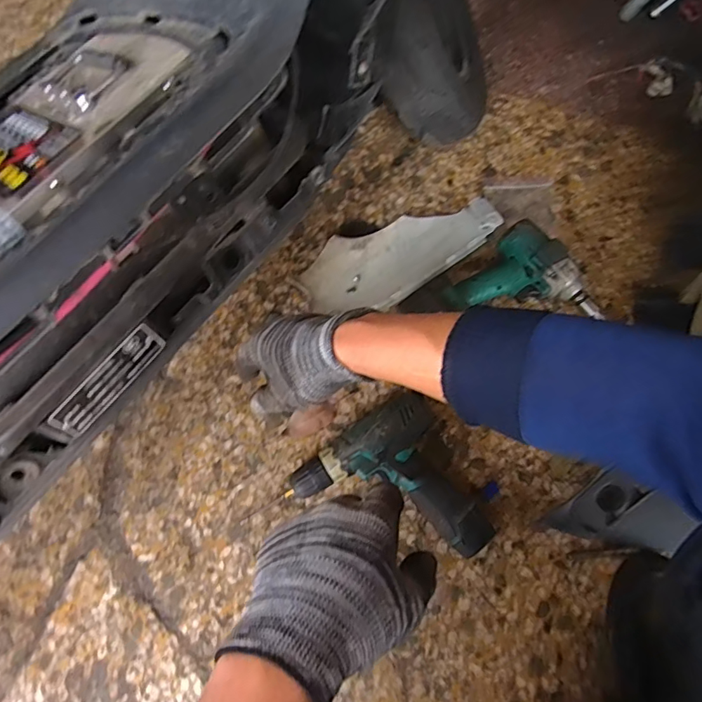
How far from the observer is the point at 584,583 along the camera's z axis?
574mm

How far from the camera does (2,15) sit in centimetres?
89.4

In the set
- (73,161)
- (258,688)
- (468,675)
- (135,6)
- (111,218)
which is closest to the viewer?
(258,688)

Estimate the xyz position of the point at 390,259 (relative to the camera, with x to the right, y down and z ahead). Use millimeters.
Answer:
(57, -133, 697)

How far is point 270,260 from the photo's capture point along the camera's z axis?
712mm

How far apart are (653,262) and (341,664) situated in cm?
70.4

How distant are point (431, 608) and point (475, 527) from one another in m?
0.115

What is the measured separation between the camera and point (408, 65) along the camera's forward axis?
1.700 ft

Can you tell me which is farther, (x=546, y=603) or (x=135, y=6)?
(x=546, y=603)

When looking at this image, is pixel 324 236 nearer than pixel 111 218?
No

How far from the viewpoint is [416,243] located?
690 mm

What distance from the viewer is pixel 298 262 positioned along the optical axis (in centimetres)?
71.2

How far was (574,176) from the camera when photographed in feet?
2.469

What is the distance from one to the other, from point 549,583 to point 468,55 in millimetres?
737

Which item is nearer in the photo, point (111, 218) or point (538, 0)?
point (111, 218)

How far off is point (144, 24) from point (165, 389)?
0.418m

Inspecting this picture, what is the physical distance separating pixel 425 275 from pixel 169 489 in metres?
0.442

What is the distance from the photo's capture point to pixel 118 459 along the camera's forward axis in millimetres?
628

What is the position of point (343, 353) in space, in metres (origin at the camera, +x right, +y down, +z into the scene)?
(-0.005, 0.002, 0.344)

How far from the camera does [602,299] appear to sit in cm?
69.1

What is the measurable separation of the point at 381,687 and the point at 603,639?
0.860 ft

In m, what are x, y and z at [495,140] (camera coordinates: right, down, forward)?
(0.232, -0.339, 0.773)

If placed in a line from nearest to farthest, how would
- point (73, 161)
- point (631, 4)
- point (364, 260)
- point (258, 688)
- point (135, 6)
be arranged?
point (258, 688) < point (73, 161) < point (135, 6) < point (364, 260) < point (631, 4)
